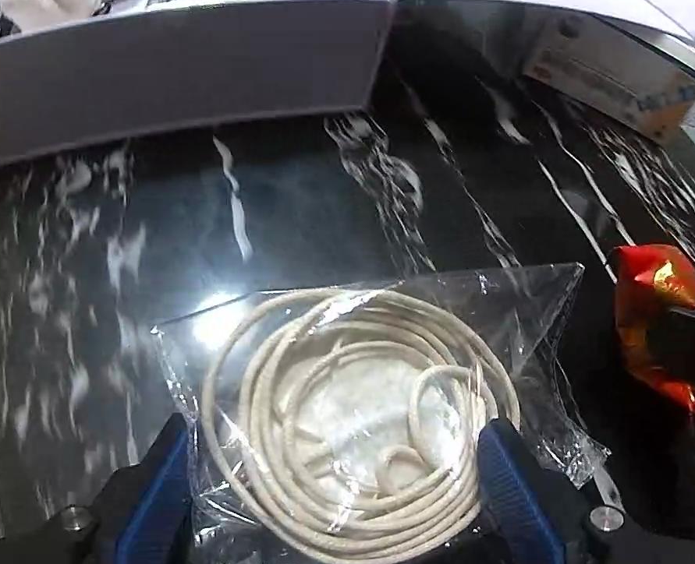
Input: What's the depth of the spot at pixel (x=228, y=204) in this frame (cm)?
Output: 16.9
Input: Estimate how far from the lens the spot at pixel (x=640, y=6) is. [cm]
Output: 23.4
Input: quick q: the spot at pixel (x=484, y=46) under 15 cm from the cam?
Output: no
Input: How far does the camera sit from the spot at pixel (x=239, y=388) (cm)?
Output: 10.9
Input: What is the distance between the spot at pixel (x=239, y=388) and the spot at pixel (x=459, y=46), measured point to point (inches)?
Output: 10.6
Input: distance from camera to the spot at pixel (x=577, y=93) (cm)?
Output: 27.2
